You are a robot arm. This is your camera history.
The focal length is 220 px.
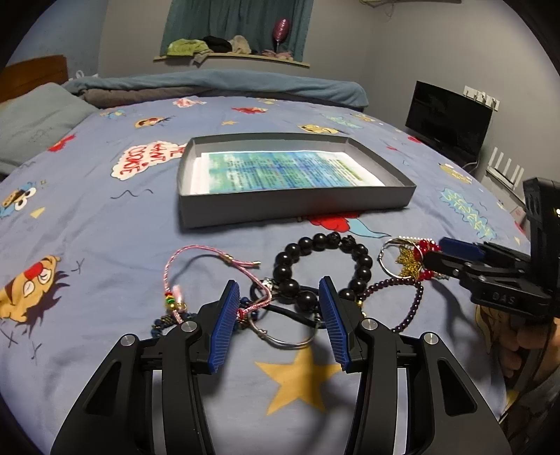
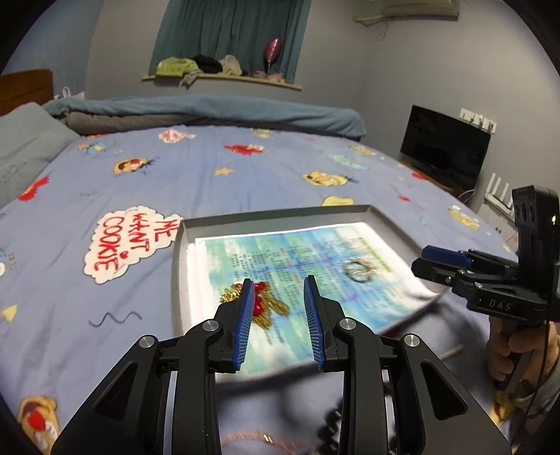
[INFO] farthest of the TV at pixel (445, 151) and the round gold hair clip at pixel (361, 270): The TV.
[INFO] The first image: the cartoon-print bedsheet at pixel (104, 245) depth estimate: 6.2 inches.
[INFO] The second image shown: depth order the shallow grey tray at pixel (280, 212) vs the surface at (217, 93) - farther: The surface at (217, 93).
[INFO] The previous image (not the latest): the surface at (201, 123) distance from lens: 19.4 inches.
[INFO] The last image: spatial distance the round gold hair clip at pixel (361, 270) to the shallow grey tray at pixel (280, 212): 5.1 inches.
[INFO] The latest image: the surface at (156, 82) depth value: 55.8 inches.
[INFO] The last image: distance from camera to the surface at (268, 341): 6.7 inches.
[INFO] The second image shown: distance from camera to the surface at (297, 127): 40.3 inches.
